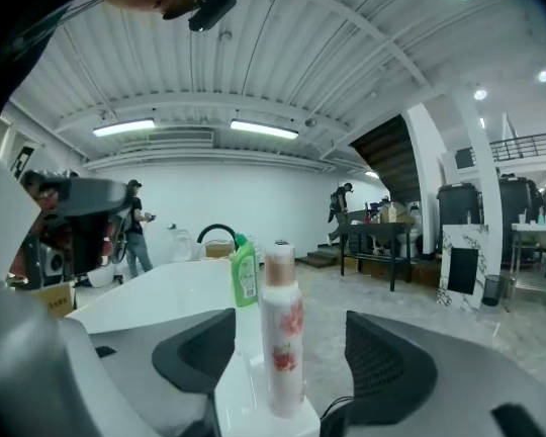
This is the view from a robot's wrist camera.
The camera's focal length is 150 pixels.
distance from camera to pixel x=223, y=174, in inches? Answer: Roughly 133 in
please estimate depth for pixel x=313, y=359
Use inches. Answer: Roughly 29 in
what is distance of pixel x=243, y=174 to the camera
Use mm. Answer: Roughly 3520 mm
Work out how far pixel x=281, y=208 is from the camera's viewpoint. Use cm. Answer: Roughly 375 cm
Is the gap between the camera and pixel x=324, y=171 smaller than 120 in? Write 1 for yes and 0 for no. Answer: 0
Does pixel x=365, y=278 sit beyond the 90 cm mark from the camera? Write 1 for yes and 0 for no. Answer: 1
